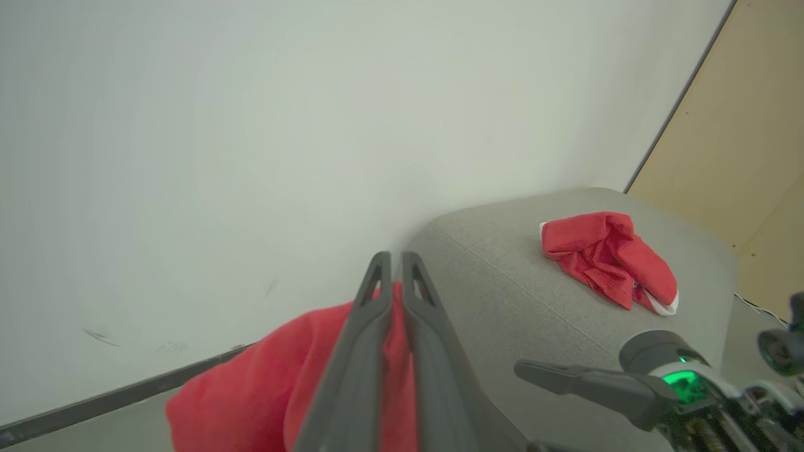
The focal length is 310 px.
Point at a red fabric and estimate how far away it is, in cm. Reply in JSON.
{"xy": [604, 256], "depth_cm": 48.9}
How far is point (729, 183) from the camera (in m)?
1.229
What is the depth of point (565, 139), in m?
0.913
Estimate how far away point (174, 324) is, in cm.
48.1
